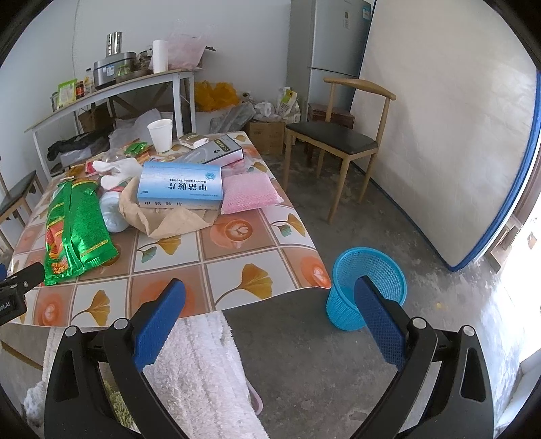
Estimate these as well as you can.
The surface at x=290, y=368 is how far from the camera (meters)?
0.531 m.
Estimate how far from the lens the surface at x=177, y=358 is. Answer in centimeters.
17.0 cm.
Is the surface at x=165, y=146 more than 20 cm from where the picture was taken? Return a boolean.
True
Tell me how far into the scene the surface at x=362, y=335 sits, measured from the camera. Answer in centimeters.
60.5 cm.
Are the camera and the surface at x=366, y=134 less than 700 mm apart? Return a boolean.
False
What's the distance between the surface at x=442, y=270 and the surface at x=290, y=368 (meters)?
0.932 m.
